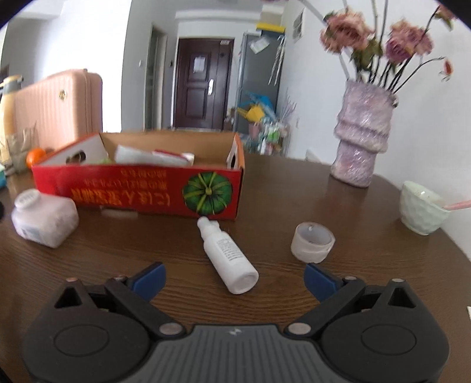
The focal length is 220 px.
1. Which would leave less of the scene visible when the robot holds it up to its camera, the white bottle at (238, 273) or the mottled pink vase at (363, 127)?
the mottled pink vase
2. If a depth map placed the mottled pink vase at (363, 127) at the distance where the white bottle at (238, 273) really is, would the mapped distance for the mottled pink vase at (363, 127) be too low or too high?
too low
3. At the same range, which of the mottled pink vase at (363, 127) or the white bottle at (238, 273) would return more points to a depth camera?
the mottled pink vase
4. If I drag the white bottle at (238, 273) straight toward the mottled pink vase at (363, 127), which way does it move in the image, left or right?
right
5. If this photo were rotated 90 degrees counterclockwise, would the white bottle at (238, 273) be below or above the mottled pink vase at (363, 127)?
below
